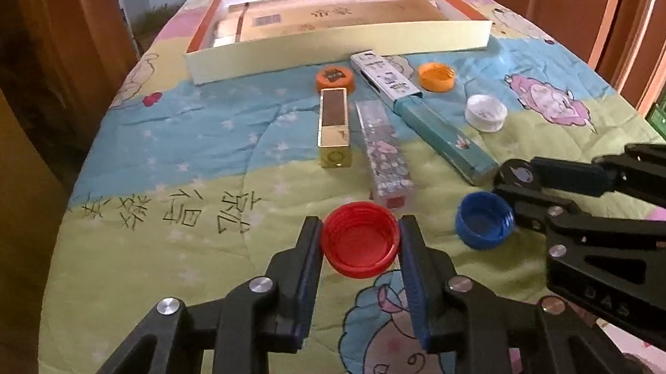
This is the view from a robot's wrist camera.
Q: What depth direction, closer to the camera or farther from it, takes the red cap at (360,233) to the gold box at (335,132)?
A: farther
Q: Direction in the image for moving the gold box at (335,132) to the red cap at (360,233)? Answer up or down.
A: down
Q: Would the gold box at (335,132) turn out too wide for fingers spreading to 0.03 m?
A: no
